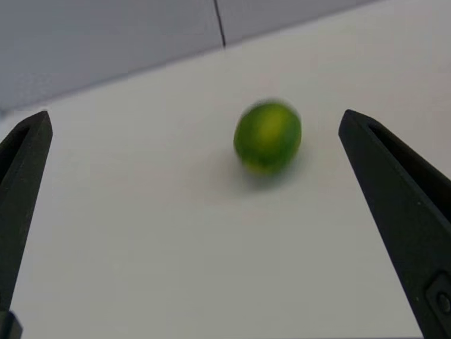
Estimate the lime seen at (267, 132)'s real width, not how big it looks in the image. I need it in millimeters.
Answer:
63 mm
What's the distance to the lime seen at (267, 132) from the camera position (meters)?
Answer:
0.362 m
